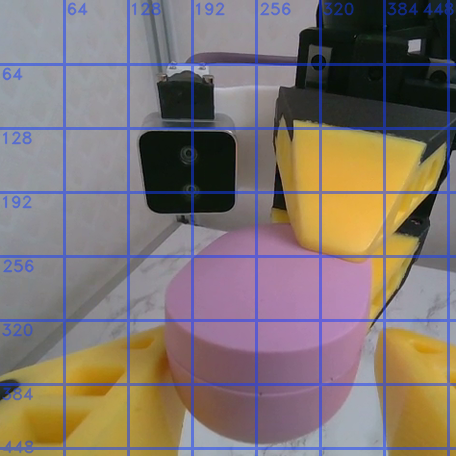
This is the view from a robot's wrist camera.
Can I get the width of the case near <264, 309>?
Best guess: 36 mm.
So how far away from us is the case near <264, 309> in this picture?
It's roughly 67 mm from the lens.
